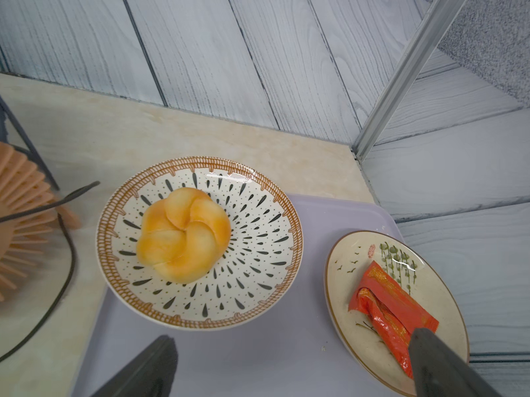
**Question:** how far ahead of the gripper tips is the patterned plate near (x=263, y=285) along its axis
**Answer:** The approach-axis offset between the TCP and the patterned plate near (x=263, y=285) is 0.111 m.

**Question:** If the hand keeps moving straight where it points, how far until the fingertips are level with the red packet near (x=389, y=305)?
**Answer:** In the pointing direction, the distance still to close between the jaws and the red packet near (x=389, y=305) is 0.114 m.

**Question:** What distance is the purple tray near (x=277, y=361) from the robot's fingertips?
**Answer:** The gap from the gripper tips to the purple tray near (x=277, y=361) is around 0.139 m.

**Question:** The gripper must shift which way to line up with the red packet near (x=389, y=305), left or right?
**Answer:** The red packet near (x=389, y=305) is positioned to the gripper's right.

**Question:** How far laterally do the gripper fingers have to travel to be aligned with the bun near (x=183, y=237)?
**Answer:** Measured left/right from the fingertips, the bun near (x=183, y=237) sits 0.095 m left.

**Question:** How far in front of the tool tip does the bun near (x=183, y=237) sit along the gripper's pointing direction, ignoring sideways offset?
**Answer:** The along-axis distance from the fingertips to the bun near (x=183, y=237) works out to 0.116 m.

**Question:** Do we move right or left to line up with the patterned plate near (x=263, y=285)?
**Answer:** Relative to the gripper, the patterned plate near (x=263, y=285) is on the left.

